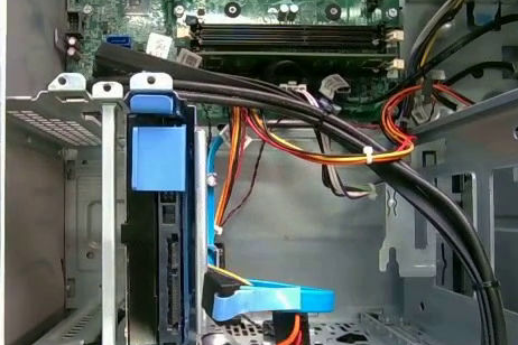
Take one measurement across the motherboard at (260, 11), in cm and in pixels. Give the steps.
Physical size: about 24.3 cm
Edge pixels: (68, 11), (398, 11)
Size in the image = 398 - 68 = 330 px
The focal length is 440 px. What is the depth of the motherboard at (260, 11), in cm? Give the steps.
Distance = focal length * physical size / size in the image = 440 * 24.3 / 330 = 32.4 cm
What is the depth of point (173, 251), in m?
0.185
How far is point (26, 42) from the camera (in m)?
0.243
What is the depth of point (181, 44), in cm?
32.4
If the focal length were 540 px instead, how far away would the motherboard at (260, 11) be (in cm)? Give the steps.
Distance = focal length * physical size / size in the image = 540 * 24.3 / 330 = 39.8 cm
